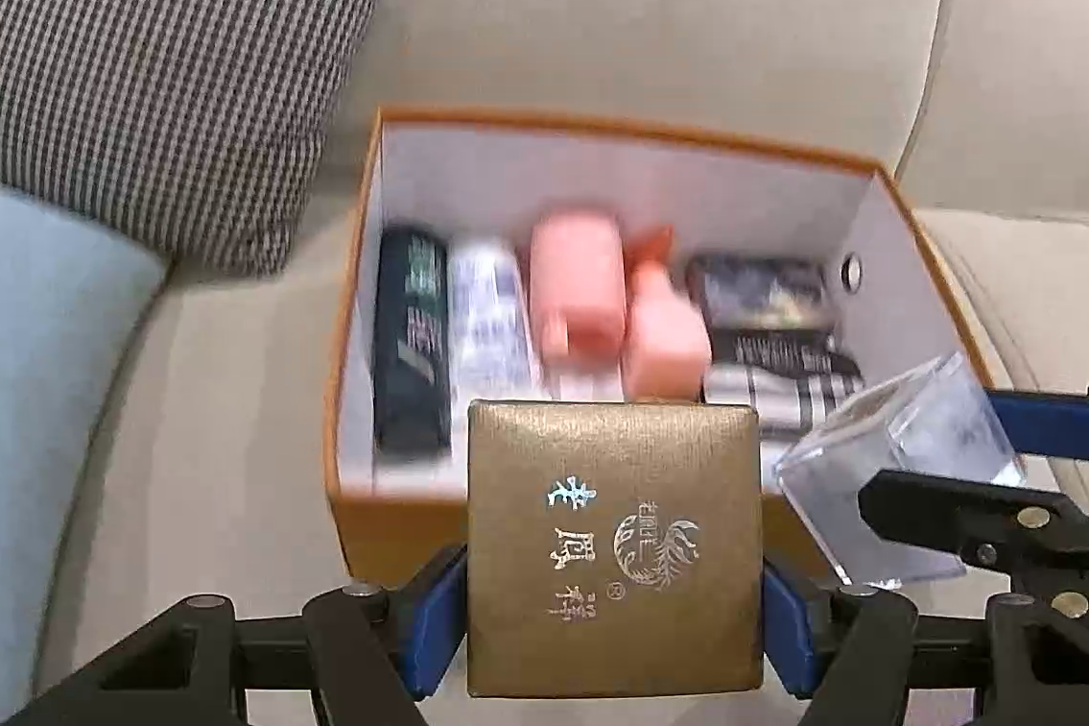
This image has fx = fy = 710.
the gold box at <615, 520> physical width (centimeters): 5
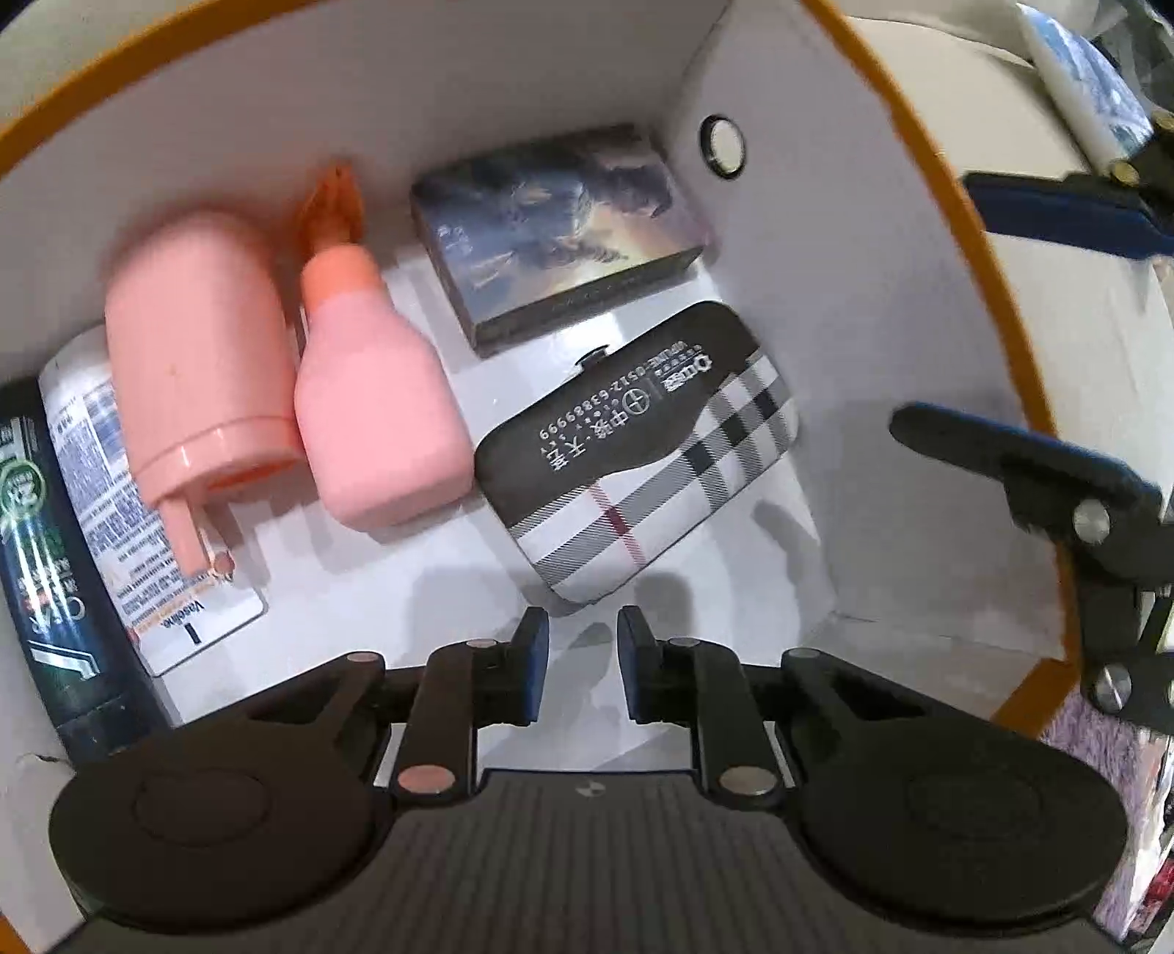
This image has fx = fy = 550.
the checked pouch physical width (centimeters): 6
